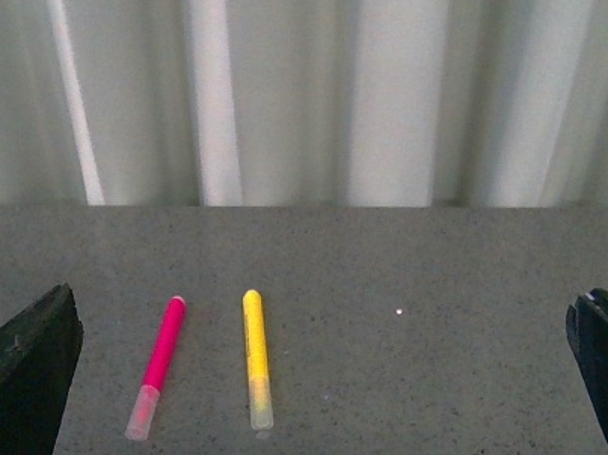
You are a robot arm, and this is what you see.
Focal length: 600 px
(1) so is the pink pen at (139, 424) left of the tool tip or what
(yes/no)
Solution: yes
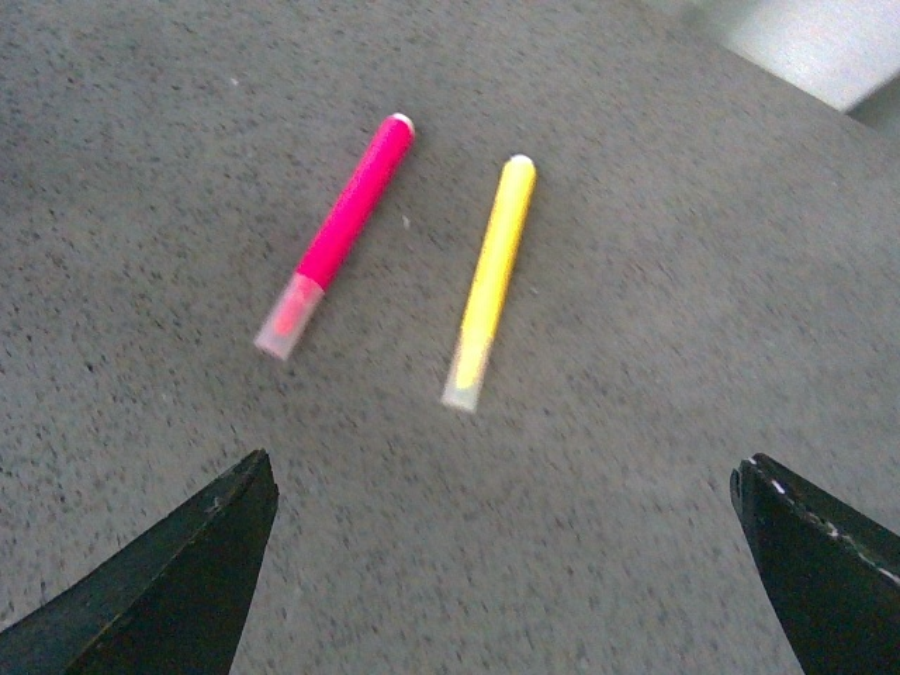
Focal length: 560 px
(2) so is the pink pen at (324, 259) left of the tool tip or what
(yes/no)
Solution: yes
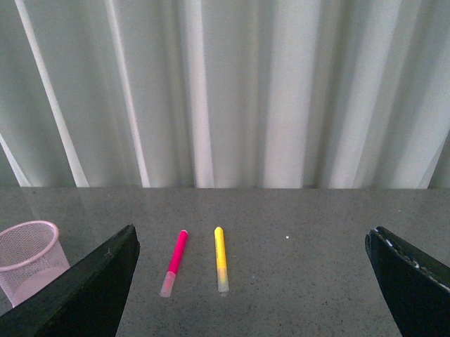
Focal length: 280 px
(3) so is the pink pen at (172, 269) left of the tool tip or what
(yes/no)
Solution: yes
